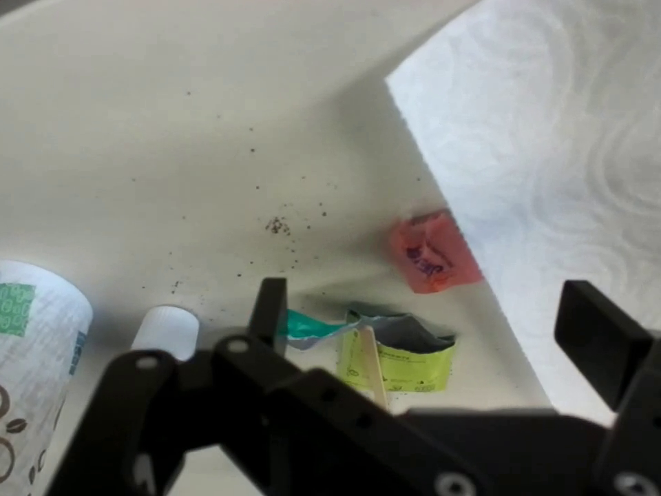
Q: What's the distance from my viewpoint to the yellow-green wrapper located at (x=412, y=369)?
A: 0.256 m
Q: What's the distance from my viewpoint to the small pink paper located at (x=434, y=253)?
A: 0.202 m
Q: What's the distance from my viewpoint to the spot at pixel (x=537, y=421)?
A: 0.094 m
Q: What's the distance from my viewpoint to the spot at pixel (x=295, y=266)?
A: 0.224 m
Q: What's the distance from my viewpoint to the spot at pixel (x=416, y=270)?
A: 0.205 m
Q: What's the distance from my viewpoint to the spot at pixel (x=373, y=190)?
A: 0.190 m
